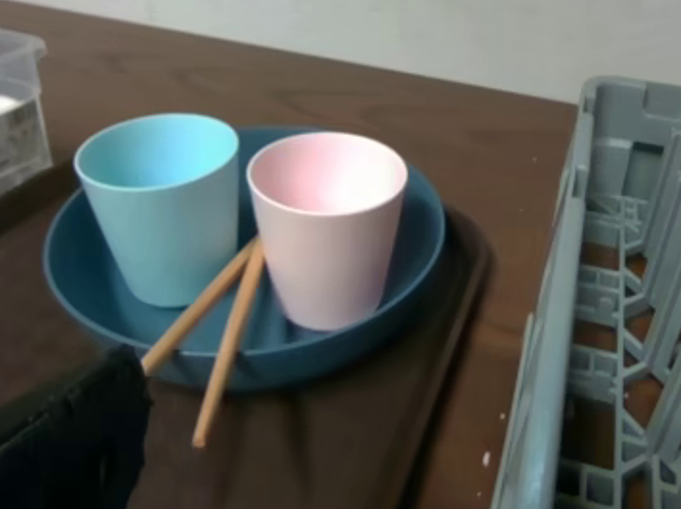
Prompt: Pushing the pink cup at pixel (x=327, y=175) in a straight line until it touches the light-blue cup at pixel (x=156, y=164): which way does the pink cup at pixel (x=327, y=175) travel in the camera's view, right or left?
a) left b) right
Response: a) left

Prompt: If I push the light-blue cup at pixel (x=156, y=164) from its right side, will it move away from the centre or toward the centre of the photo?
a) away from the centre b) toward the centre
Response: a) away from the centre

